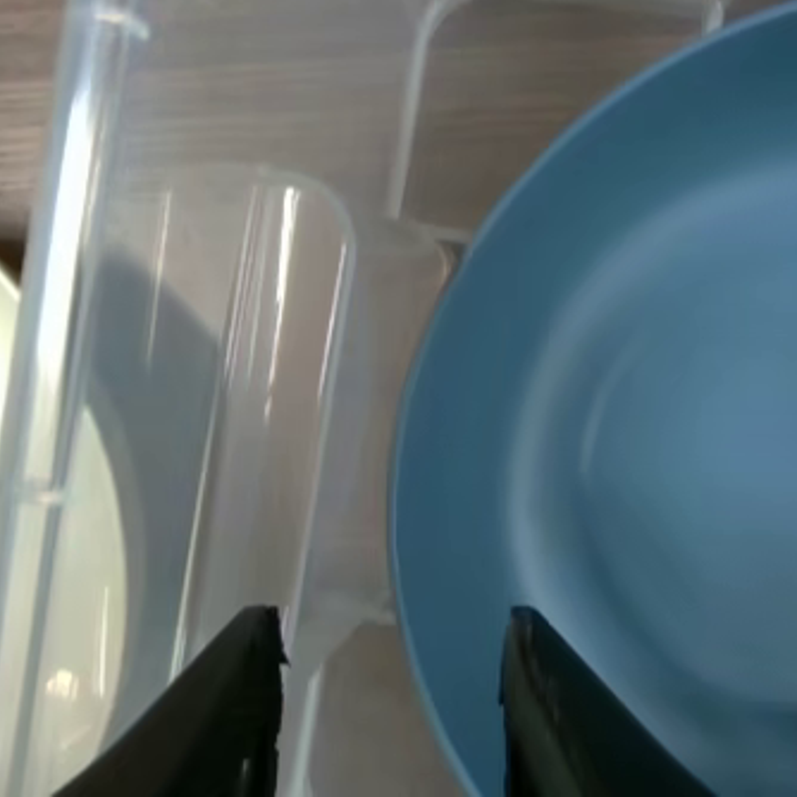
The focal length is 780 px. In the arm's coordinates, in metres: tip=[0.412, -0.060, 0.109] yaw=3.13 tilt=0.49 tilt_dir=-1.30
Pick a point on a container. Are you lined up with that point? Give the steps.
Container: pixel (318, 84)
Where the gripper would land: (456, 497)
Offset right in the image: about -0.040 m
Offset up in the image: about 0.115 m
Image right, in the arm's axes = (cos(yaw), sin(yaw)) = (cos(3.13), sin(3.13)) = (-1.000, 0.012)
Image up, in the arm's axes = (-sin(yaw), cos(yaw)) = (-0.012, -1.000)
Move = offset right * image right + offset up * image up = -0.040 * (-1.000, 0.012) + 0.115 * (-0.012, -1.000) = (0.039, -0.115) m
Target = tip + move = (0.412, -0.060) + (0.039, -0.115) = (0.451, -0.175) m
Distance to move = sqrt(0.039^2 + (-0.115)^2) = 0.121 m
Lined up (within 0.02 m)? 0.121 >= 0.02, so no
